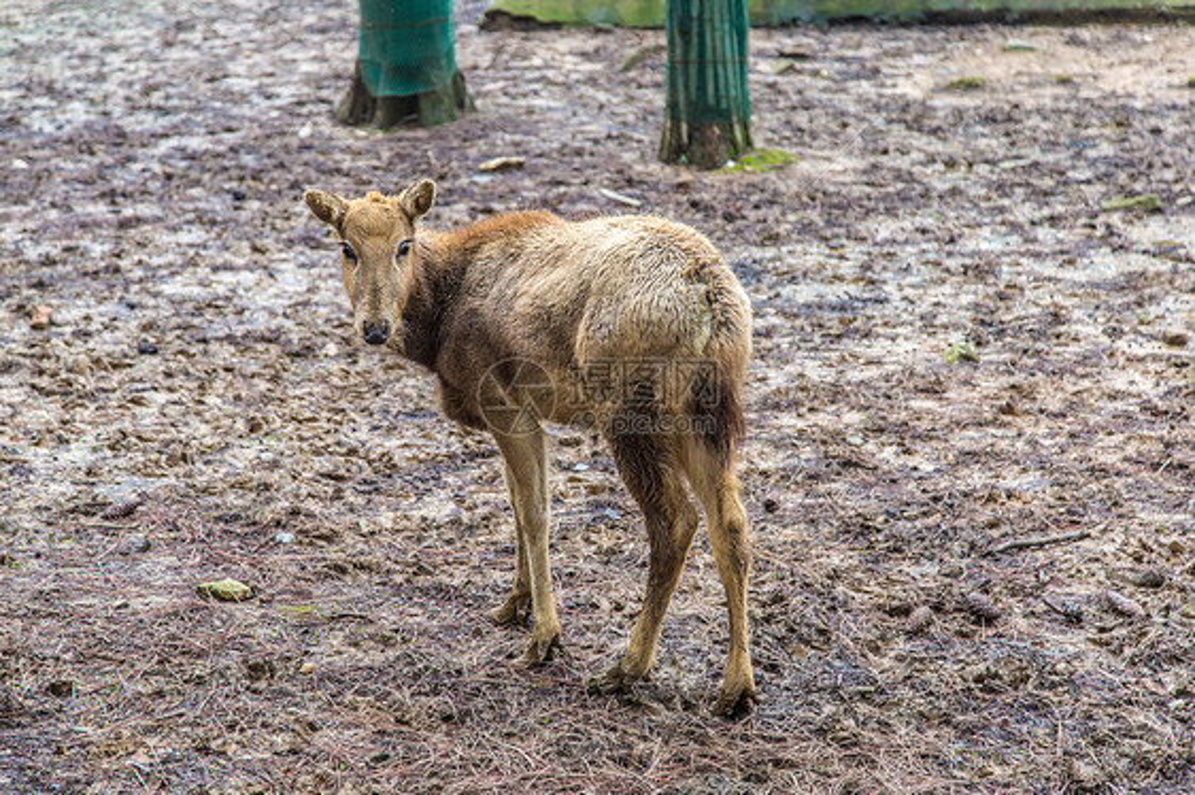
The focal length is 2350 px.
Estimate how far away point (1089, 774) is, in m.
9.11
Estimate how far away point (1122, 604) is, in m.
11.23
